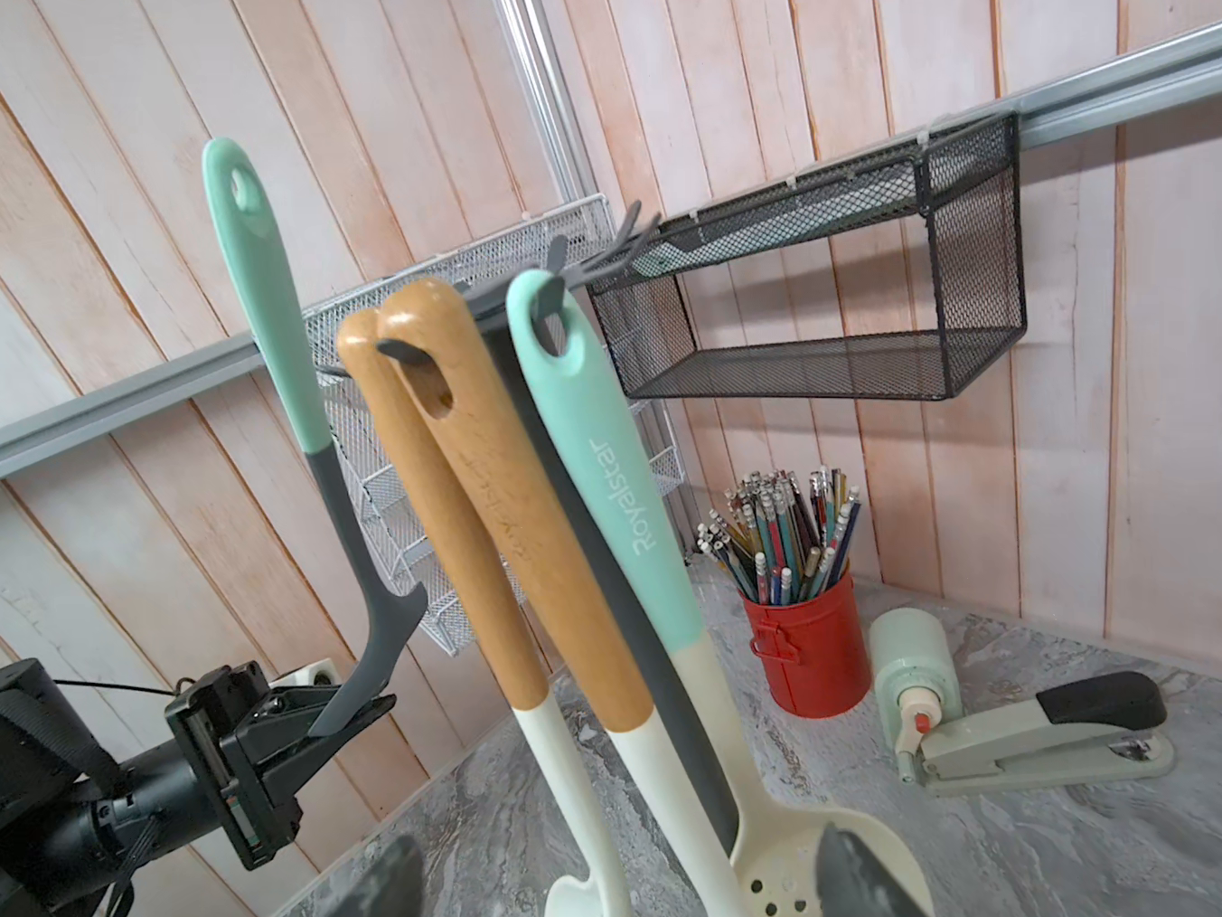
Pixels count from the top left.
the handle seen at (449, 374) depth estimate ... 14.4 centimeters
camera depth of the mint-handled skimmer seen at (576, 389) ... 15.1 centimeters
true width of the handle seen at (449, 374) ... 2.0 centimeters
point-to-point distance the mint-handled skimmer seen at (576, 389)–the handle seen at (449, 374) ... 3.0 centimeters
the handle seen at (449, 374) maximum length ... 13.0 centimeters
the stapler seen at (1076, 736) z-depth ... 40.1 centimeters
